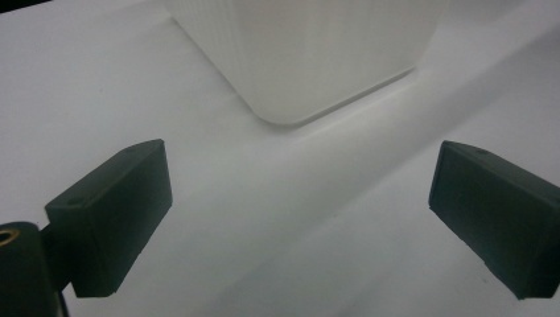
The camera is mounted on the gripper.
Operator: distance from camera to the tub located at (311, 53) (m)? Digits only.
Robot: 0.135
Operator: Tell me how far into the scene point (447, 204) sits, measured from the camera. (Unit: m) Digits only.
Robot: 0.086
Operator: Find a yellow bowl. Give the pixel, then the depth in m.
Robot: Not in this picture.
Operator: How far does point (466, 280) lie from the point of view of this shot (m)? Digits only.
Robot: 0.119
